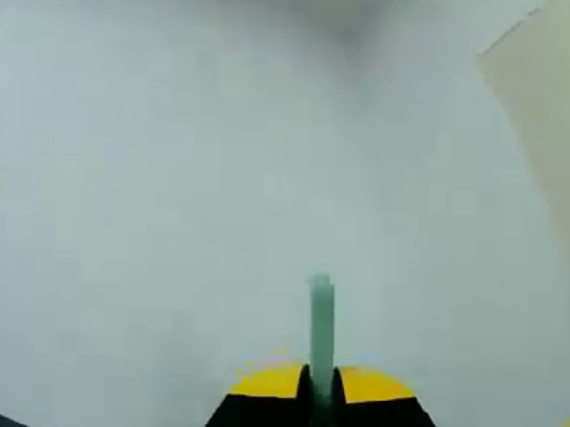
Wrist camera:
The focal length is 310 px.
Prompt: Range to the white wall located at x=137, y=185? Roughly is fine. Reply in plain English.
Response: In camera coordinates, the white wall located at x=137, y=185 has a depth of 68cm.

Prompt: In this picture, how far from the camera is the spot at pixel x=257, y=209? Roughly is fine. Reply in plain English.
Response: Seen from the camera, the spot at pixel x=257, y=209 lies at a depth of 79cm.

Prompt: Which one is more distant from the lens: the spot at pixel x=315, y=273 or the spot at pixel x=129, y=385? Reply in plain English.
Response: Comparing the spot at pixel x=315, y=273 with the spot at pixel x=129, y=385, the object at greater depth is the spot at pixel x=315, y=273.

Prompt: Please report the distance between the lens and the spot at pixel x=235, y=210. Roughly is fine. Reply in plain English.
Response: Relative to the camera, the spot at pixel x=235, y=210 sits at a depth of 76cm.

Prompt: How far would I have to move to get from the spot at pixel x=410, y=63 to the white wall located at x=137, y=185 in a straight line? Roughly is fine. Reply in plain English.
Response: The real-world distance between the spot at pixel x=410, y=63 and the white wall located at x=137, y=185 is approximately 95cm.

